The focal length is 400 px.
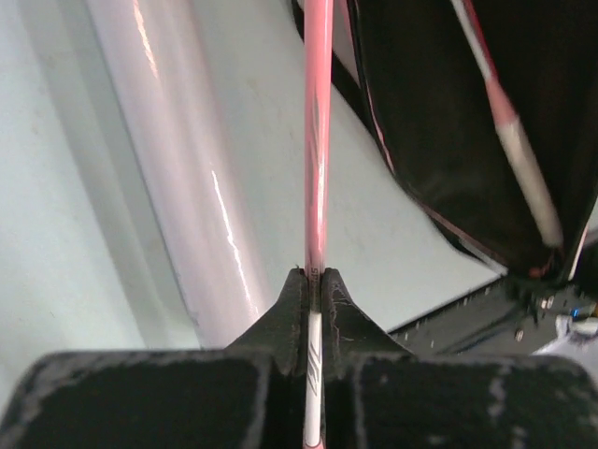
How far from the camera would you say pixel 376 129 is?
0.356 metres

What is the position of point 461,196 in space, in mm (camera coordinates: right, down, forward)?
(160, -27, 387)

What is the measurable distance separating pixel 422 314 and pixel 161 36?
357 millimetres

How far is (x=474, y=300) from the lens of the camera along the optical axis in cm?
44.9

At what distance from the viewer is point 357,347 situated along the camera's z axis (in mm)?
77

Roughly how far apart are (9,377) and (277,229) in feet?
0.740

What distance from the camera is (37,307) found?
30.1 cm

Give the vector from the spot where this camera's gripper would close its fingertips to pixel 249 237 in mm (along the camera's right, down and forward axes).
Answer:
(-49, -7, 199)

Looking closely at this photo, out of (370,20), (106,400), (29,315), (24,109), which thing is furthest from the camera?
(370,20)

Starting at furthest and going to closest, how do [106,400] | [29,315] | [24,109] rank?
1. [29,315]
2. [24,109]
3. [106,400]

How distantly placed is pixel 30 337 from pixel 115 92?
18.8cm

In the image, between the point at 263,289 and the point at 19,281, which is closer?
the point at 19,281

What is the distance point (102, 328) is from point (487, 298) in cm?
39.7

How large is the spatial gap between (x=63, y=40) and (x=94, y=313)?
0.196 metres

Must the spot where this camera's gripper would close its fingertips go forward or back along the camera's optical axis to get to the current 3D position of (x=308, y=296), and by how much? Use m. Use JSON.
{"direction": "back", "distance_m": 0.034}

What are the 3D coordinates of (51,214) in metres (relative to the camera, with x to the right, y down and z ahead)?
(-0.175, -0.007, 0.295)

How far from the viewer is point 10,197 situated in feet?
0.935

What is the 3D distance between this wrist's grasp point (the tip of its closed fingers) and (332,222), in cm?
22.6

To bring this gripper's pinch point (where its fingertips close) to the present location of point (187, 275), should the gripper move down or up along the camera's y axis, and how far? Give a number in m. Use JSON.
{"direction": "down", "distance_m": 0.023}

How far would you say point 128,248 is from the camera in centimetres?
31.5

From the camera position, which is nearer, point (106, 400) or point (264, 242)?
point (106, 400)

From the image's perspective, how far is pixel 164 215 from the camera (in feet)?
1.053

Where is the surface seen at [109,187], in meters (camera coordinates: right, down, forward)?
(-0.139, -0.027, 0.305)

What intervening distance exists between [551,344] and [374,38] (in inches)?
17.80

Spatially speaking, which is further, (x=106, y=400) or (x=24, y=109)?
(x=24, y=109)

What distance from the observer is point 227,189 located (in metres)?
0.334

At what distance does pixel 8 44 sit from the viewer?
27.1 centimetres
